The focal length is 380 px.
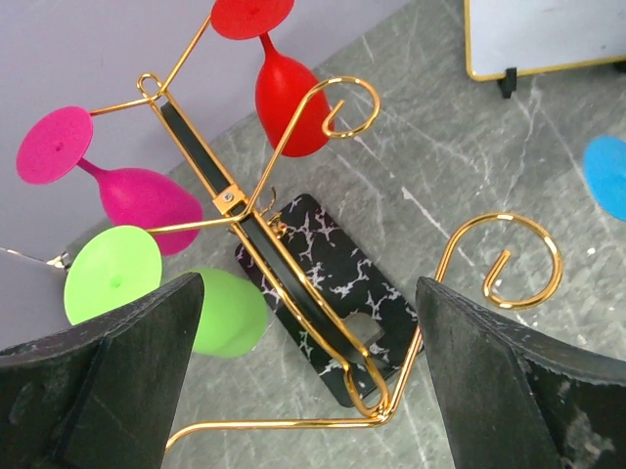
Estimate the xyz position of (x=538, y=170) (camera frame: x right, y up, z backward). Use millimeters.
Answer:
(294, 87, -494)

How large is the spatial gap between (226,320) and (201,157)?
0.138 m

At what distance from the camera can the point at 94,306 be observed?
244mm

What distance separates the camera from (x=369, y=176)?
0.552m

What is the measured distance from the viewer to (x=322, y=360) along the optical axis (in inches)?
18.24

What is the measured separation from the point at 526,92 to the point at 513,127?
0.200 feet

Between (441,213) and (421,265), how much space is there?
3.00 inches

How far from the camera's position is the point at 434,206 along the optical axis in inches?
20.17

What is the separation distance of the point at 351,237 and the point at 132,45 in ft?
1.209

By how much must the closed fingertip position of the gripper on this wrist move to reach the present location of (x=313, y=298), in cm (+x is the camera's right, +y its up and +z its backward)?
(0.0, -1.7, -7.4)

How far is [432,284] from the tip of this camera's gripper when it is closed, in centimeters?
4.4

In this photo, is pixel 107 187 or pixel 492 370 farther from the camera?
pixel 107 187

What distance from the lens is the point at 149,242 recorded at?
247mm

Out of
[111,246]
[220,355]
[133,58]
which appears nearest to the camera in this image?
[111,246]

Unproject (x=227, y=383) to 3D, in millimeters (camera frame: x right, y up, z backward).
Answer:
(-111, -193, -502)

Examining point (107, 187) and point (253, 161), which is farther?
point (253, 161)

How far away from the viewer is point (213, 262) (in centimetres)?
56.8

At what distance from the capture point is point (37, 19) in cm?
39.5

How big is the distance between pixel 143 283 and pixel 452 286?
0.365m

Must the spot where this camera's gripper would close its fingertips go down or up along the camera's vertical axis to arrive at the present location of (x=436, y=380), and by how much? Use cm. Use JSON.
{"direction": "down", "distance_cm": 2.8}

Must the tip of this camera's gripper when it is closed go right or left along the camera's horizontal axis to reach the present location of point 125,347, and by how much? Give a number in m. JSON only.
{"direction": "left", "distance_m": 0.046}

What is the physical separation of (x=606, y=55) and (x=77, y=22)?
646 millimetres

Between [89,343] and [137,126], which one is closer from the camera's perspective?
[89,343]

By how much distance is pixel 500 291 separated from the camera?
0.457m

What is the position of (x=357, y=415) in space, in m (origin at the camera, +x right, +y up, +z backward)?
(0.054, -0.212, -0.451)

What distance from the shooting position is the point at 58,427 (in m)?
0.067

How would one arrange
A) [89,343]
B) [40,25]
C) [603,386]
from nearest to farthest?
[603,386] < [89,343] < [40,25]
